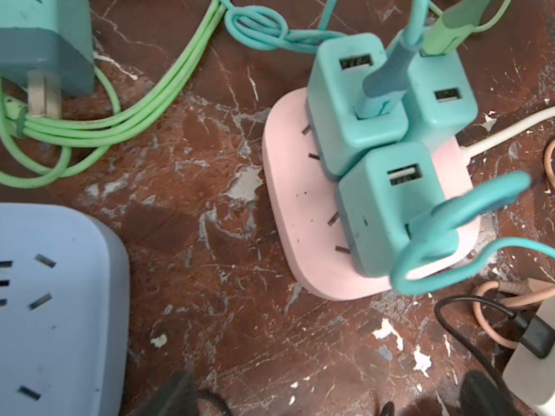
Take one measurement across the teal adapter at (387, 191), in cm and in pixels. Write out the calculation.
Physical size ≈ 3.3 cm
Opposite edges: (375, 148), (403, 247)
Size in the image = √((403 - 375)² + (247 - 148)²) = 103 px
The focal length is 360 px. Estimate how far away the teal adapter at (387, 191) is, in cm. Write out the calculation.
Distance from the camera = focal length × physical size / size in the image = 360 × 3.3 / 103 = 11.5 cm
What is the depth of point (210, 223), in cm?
18.1
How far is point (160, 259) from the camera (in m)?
0.172
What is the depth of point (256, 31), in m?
0.186
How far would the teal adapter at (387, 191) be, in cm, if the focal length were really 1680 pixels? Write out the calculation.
Distance from the camera = focal length × physical size / size in the image = 1680 × 3.3 / 103 = 53.8 cm
